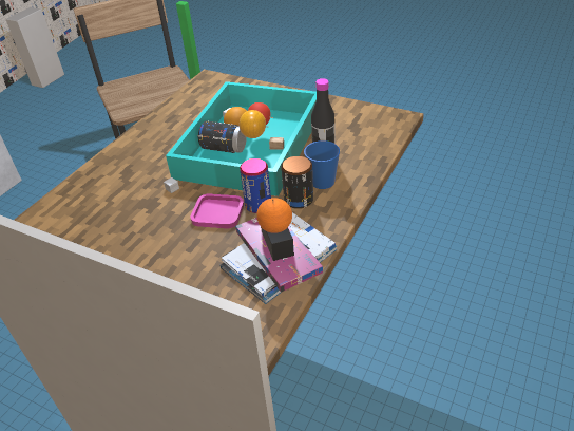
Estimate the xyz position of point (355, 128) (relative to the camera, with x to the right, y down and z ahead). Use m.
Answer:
(0.197, -0.252, 1.632)

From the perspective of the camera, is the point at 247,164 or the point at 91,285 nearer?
the point at 91,285

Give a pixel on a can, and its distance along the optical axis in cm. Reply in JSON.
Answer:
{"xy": [254, 183], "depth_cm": 130.8}

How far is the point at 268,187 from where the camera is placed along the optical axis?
52.85 inches

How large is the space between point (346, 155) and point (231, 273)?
0.512m

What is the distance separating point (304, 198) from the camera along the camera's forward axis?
53.35 inches

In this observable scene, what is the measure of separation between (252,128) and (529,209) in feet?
5.696

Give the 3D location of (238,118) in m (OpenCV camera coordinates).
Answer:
(-0.134, -0.269, 1.575)

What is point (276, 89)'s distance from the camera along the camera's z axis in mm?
1679

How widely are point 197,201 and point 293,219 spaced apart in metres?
0.255

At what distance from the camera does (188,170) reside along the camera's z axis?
146.0 centimetres

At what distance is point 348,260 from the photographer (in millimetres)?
2494

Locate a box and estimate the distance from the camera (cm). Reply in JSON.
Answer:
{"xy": [281, 268], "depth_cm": 117.2}

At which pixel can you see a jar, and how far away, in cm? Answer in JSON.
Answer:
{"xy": [222, 137], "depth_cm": 152.0}

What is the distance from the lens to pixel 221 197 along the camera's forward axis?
141.0cm

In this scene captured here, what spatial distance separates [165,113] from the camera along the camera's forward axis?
5.767 feet

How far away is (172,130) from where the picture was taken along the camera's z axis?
5.517 feet

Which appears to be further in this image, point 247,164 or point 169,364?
point 247,164

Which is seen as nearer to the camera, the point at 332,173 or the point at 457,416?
the point at 332,173

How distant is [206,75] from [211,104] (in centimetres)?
33.9
